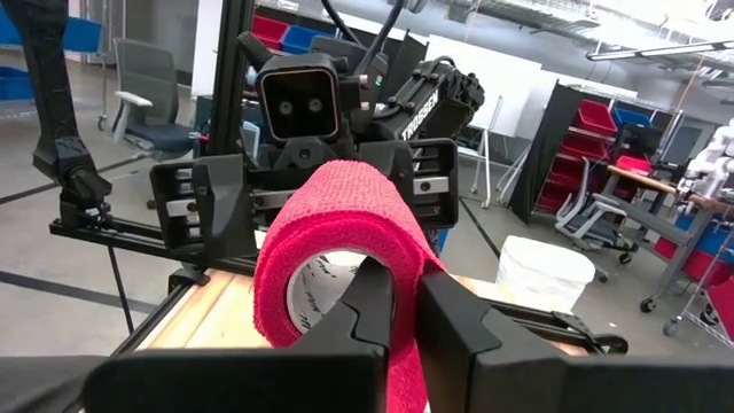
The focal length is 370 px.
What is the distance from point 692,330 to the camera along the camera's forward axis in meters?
2.69

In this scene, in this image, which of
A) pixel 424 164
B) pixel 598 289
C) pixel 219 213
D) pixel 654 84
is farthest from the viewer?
pixel 654 84

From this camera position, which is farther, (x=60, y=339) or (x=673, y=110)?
(x=673, y=110)

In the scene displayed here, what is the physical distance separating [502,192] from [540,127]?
0.92 metres

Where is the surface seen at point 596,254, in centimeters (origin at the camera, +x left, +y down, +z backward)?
(-231.7, 46.1, -373.9)

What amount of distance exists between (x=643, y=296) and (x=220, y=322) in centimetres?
370.2

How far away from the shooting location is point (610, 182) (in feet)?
11.87

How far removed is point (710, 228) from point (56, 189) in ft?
15.23

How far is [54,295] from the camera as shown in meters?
1.65

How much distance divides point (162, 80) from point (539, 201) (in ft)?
13.04

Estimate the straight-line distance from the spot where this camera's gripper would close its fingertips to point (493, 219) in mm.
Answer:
4327

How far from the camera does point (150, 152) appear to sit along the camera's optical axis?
2643 millimetres

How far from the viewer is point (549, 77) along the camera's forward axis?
4.47 m

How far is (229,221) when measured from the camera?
15.9cm

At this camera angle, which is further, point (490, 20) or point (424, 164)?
point (490, 20)

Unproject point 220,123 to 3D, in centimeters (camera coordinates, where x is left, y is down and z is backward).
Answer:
(23.2, -13.4, -57.8)

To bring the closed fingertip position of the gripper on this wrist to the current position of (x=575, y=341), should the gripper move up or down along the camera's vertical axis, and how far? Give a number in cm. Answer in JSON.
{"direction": "down", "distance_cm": 23.3}

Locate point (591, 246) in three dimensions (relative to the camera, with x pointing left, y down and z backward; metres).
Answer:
(-1.959, 0.329, -3.244)

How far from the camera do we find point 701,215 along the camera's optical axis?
2701mm

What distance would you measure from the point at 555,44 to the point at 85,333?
538.3cm

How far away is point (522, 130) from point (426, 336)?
5132 mm

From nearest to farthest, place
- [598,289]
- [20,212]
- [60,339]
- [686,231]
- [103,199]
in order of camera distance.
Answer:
1. [103,199]
2. [60,339]
3. [20,212]
4. [686,231]
5. [598,289]

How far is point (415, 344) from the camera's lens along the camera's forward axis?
0.309 ft

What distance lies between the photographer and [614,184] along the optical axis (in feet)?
11.87

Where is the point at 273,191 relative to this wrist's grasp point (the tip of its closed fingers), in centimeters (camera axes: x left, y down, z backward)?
(6.7, -2.9, -11.1)

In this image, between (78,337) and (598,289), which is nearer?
(78,337)

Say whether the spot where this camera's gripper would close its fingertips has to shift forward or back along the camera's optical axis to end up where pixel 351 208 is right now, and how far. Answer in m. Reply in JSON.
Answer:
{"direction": "back", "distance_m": 0.021}
